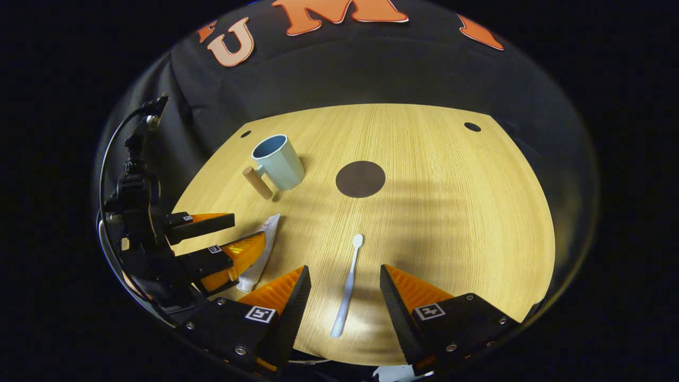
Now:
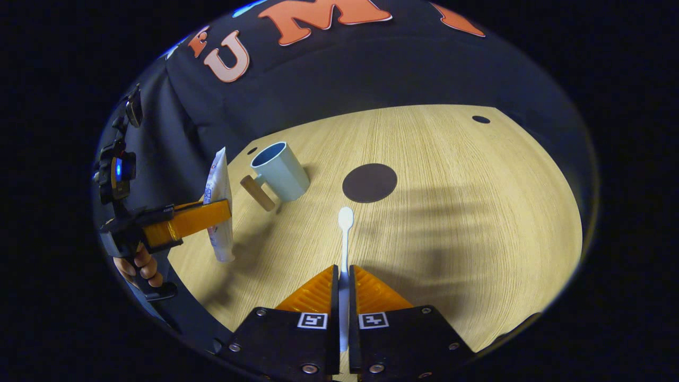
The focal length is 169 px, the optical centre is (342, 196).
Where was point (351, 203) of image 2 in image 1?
[343, 197]
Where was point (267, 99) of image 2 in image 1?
[265, 84]
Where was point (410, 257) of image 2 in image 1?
[390, 247]
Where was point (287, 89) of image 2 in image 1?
[287, 77]
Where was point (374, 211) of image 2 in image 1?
[363, 207]
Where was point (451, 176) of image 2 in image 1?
[433, 181]
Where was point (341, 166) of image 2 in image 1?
[335, 160]
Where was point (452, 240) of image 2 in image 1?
[426, 237]
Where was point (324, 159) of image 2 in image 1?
[319, 150]
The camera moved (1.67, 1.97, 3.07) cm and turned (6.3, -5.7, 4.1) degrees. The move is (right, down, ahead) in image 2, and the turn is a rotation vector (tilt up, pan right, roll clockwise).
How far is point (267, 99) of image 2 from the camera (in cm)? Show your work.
Match in image 1: (265, 84)
Lens distortion: too large to triangulate
Depth ~ 53.1 cm
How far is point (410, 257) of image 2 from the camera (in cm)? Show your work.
Match in image 1: (390, 247)
Lens distortion: too large to triangulate
Depth ~ 16.0 cm
